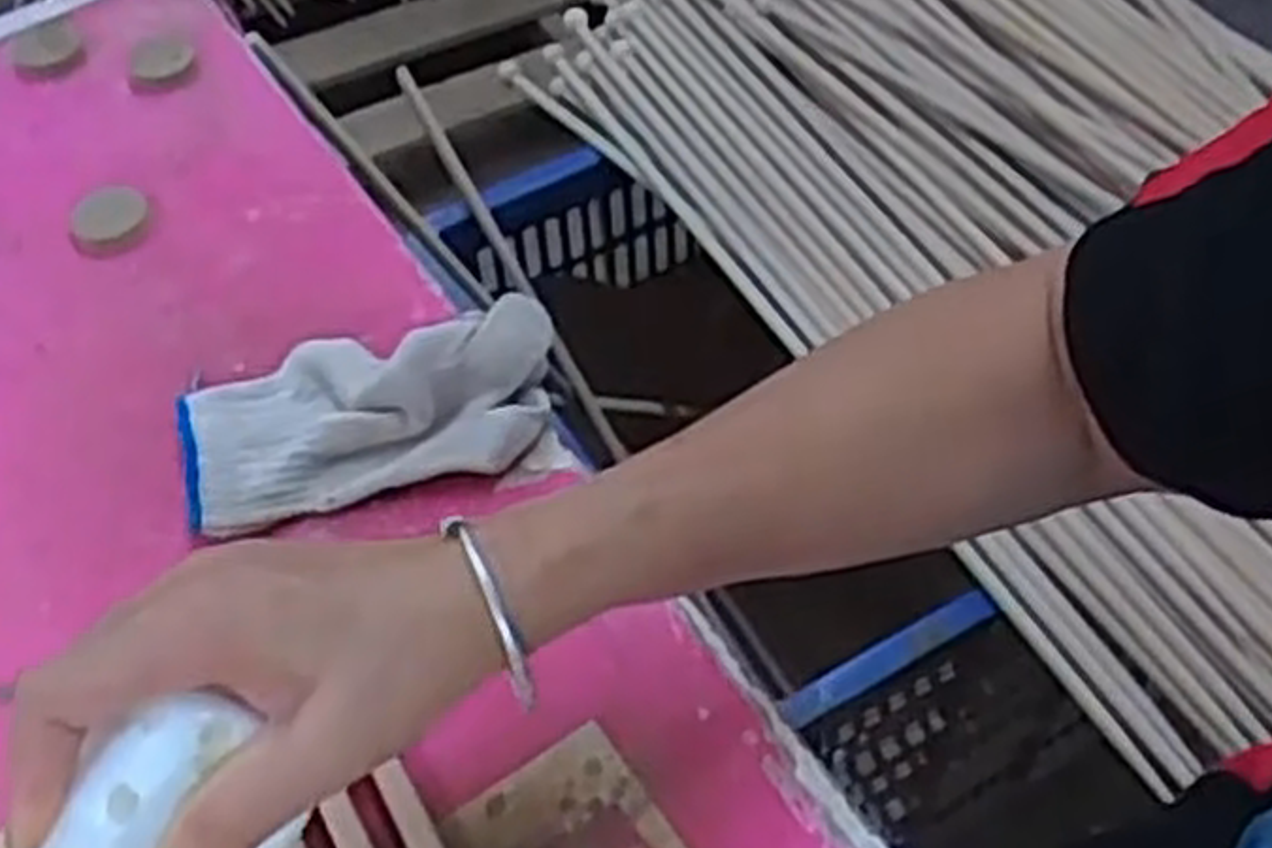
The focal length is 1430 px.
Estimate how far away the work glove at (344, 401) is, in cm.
58.2
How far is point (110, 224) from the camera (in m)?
0.66
